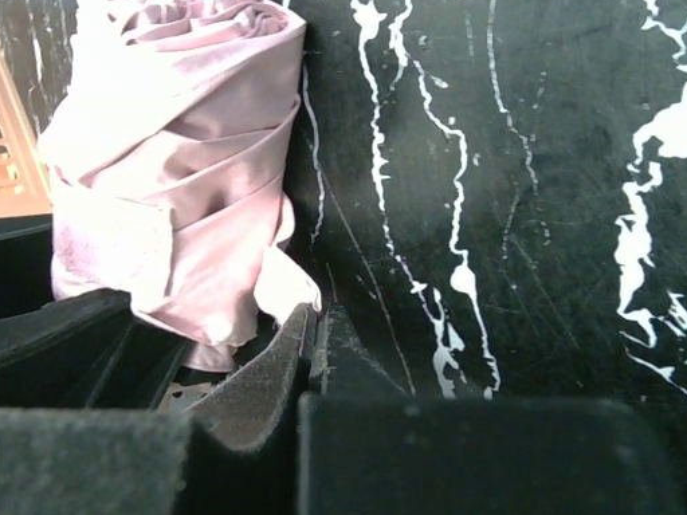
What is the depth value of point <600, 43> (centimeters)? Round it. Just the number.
10
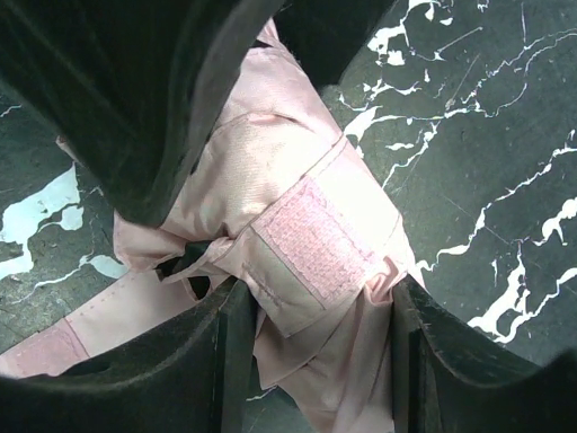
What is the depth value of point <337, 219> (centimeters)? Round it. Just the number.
12
